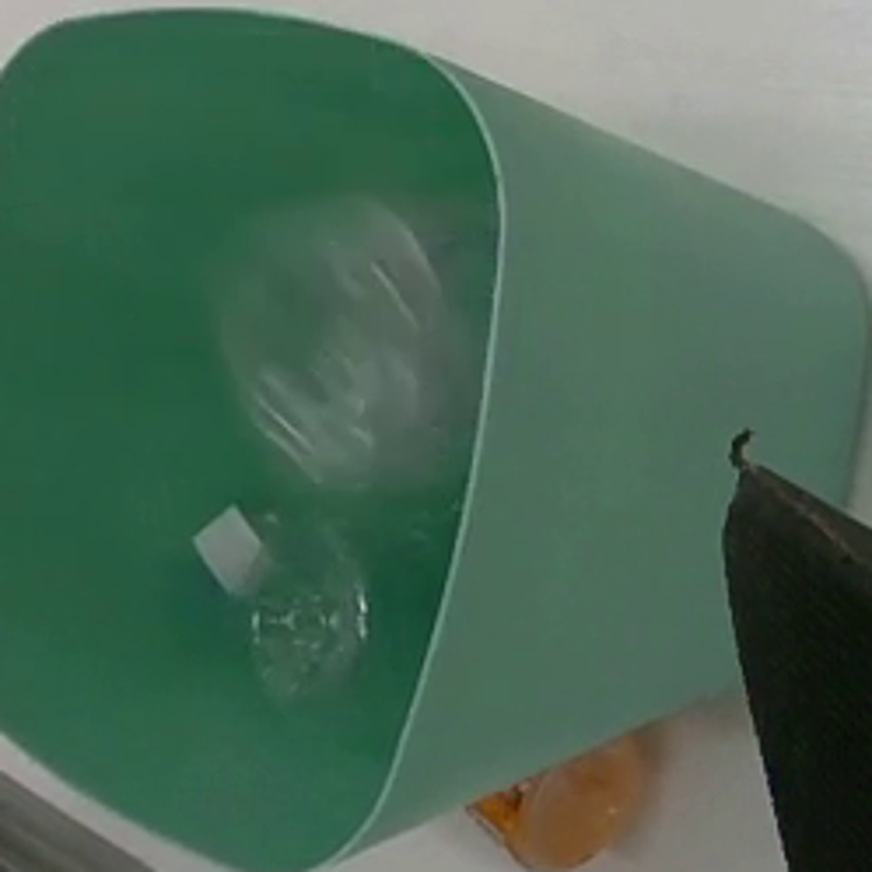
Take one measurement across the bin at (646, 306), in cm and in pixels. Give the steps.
Physical size: about 20.7 cm
Edge pixels: (174, 837), (509, 89)
Apparent size = sqrt((509 - 174)^2 + (837 - 89)^2) = 820 px
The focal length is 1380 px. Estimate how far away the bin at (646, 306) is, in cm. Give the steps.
Distance from the camera = focal length * physical size / apparent size = 1380 * 20.7 / 820 = 34.8 cm
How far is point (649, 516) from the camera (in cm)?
35.7
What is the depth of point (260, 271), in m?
0.492
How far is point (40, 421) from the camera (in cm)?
45.2
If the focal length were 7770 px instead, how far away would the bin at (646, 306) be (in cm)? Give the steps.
Distance from the camera = focal length * physical size / apparent size = 7770 * 20.7 / 820 = 196.1 cm
